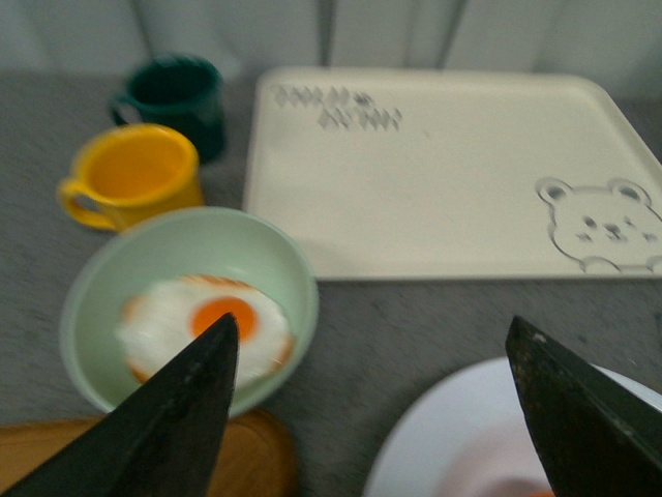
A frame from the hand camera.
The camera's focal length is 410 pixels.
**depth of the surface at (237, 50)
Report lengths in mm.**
436mm

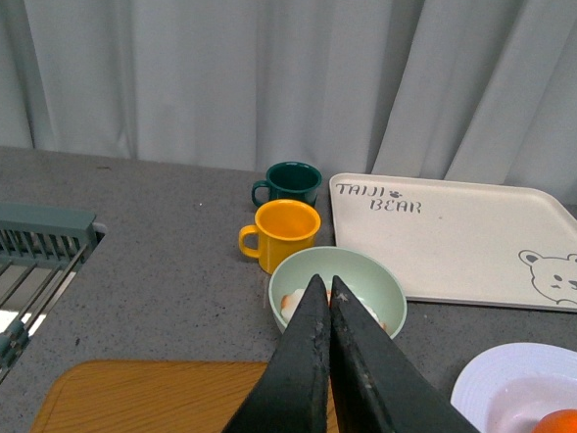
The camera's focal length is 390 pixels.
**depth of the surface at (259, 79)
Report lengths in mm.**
595mm

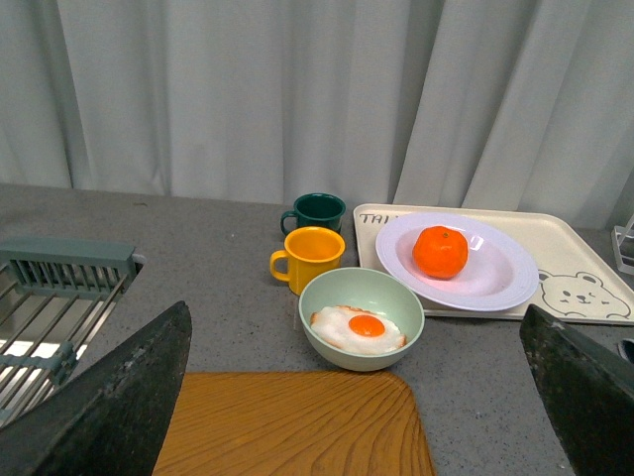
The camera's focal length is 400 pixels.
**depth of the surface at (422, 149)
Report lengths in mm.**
642mm

